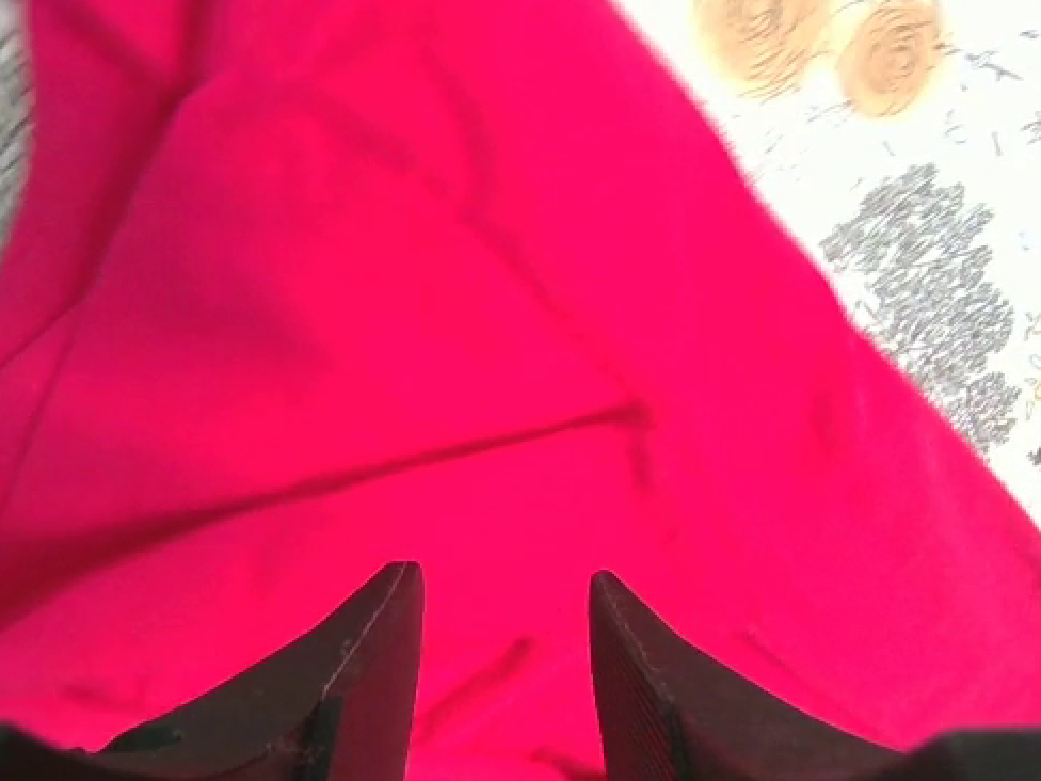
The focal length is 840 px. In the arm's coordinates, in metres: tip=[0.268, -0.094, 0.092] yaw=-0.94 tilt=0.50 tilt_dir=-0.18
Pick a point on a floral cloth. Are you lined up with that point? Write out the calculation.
Floral cloth: at (975, 135)
Going straight down, the gripper lands at: (399, 426)
Gap right in the image ≈ 0.164 m
Gap up in the image ≈ 0.058 m
Image right, in the arm's axes = (cos(yaw), sin(yaw)) = (cos(-0.94), sin(-0.94)) = (0.590, -0.808)
Image up, in the arm's axes = (-sin(yaw), cos(yaw)) = (0.808, 0.590)
Move = gap right × image right + gap up × image up = 0.164 × (0.590, -0.808) + 0.058 × (0.808, 0.590) = (0.144, -0.098) m
Target = tip + move = (0.268, -0.094) + (0.144, -0.098) = (0.412, -0.192) m
Length of the move = √(0.144² + (-0.098)²) = 0.174 m
Lined up (within 0.02 m)? 0.174 ≥ 0.02, so no
